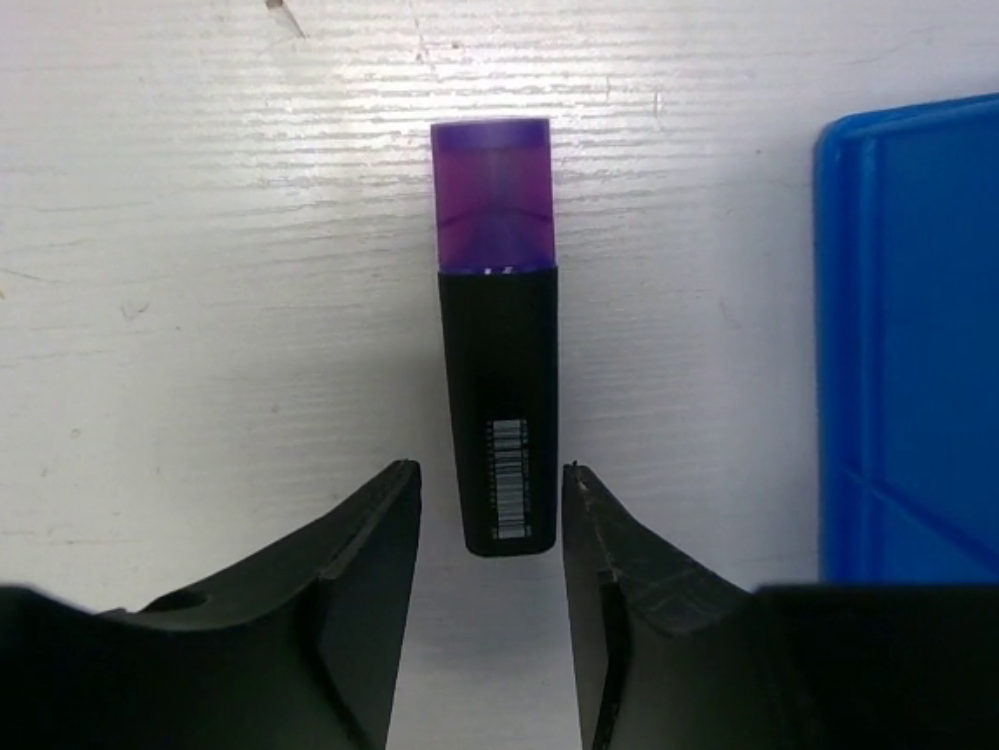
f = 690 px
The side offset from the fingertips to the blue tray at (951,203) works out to 8 centimetres right.
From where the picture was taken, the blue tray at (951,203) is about 12 centimetres away.
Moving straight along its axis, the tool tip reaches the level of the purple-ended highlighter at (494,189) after 5 centimetres.
